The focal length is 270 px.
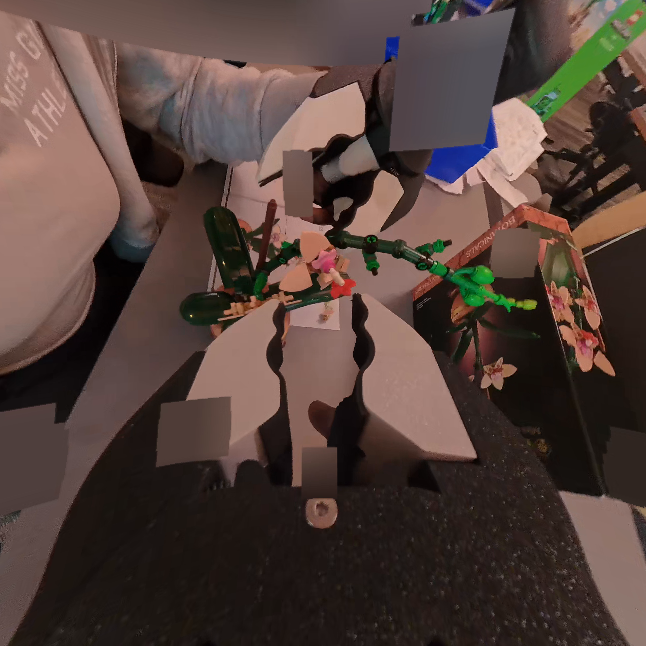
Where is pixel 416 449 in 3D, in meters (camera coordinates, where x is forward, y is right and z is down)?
(0.063, 0.022, 0.029)

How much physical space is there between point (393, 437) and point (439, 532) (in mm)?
21

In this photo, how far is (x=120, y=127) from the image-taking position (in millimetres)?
271

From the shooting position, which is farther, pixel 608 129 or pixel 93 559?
pixel 608 129

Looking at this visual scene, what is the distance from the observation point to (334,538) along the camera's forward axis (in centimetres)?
4.6

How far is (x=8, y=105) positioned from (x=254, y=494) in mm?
293

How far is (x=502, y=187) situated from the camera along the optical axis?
0.642 metres

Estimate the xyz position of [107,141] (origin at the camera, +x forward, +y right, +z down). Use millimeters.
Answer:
(265, -211, -177)

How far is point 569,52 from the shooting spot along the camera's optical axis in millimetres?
138

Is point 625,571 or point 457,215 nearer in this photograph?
point 625,571

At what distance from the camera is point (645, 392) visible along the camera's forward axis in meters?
0.244

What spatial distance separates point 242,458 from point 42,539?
0.969 feet

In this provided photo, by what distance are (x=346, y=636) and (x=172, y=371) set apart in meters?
0.305

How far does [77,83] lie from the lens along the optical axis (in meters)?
0.224

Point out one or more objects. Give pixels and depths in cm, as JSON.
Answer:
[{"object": "stem", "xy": [384, 246], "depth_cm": 15.3}]

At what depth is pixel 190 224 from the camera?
0.363 metres

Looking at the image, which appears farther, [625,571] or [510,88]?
[625,571]

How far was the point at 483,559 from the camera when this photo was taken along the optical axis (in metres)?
0.044
